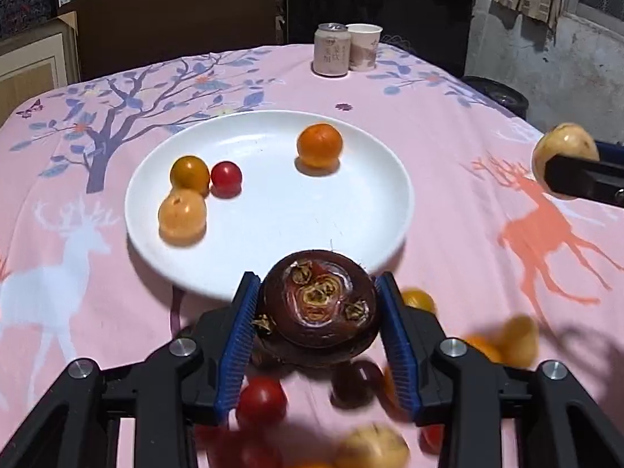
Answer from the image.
Tell me the width of the tomato at <320, 144> in the real world.
1. 0.8 inches 2. 1.8 inches
2. 1.8 inches

Which is the closer of the two, the tomato at <320, 144> or the pink cloth at <496, 248>?
1. the pink cloth 2. the tomato
1. the pink cloth

